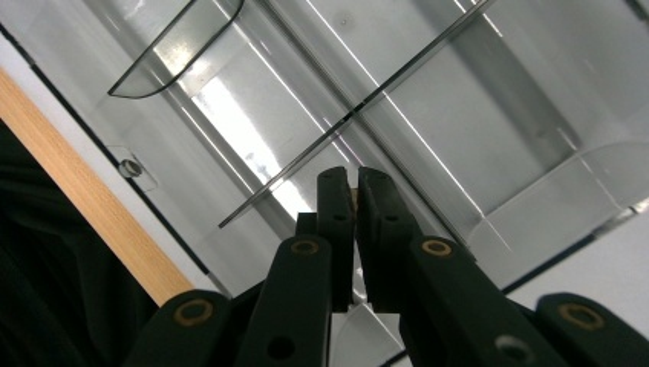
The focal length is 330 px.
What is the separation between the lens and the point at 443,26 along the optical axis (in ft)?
0.374

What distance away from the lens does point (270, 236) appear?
0.137 metres

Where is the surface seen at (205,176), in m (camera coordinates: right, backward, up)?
(-0.048, -0.136, 0.003)

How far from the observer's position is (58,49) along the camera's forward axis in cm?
13.5

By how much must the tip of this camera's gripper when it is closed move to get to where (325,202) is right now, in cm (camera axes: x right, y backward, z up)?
(-0.8, 3.0, 0.2)

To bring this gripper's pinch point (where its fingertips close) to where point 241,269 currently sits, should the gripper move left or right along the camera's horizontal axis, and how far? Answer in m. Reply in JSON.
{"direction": "left", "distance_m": 0.044}

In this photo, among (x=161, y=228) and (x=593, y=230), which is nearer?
(x=593, y=230)

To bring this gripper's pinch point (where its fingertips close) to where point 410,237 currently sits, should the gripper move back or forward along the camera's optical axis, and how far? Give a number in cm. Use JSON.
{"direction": "back", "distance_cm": 3.9}

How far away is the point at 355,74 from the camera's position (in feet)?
0.396

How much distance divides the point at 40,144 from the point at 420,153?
18.7cm

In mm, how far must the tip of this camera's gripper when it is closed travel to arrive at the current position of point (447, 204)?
40

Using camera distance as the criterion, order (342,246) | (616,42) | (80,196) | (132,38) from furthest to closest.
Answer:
(80,196) → (132,38) → (616,42) → (342,246)

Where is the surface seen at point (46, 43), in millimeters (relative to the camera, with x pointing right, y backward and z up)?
(-114, -136, 58)

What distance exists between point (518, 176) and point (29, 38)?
0.660ft

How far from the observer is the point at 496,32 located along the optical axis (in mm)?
112

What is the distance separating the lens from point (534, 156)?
11.7 cm

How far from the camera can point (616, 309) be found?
123 millimetres

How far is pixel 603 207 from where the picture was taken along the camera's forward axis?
11.7 cm

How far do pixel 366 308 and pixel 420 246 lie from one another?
0.254 feet

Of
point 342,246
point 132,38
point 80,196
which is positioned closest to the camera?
point 342,246

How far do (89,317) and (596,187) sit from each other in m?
0.274

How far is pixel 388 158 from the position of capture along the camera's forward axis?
0.409ft

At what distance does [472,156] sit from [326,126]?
54 millimetres

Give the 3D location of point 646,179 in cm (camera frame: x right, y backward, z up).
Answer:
(11.1, -11.4, 0.1)

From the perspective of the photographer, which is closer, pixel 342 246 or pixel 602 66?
pixel 342 246

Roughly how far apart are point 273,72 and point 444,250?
91 mm
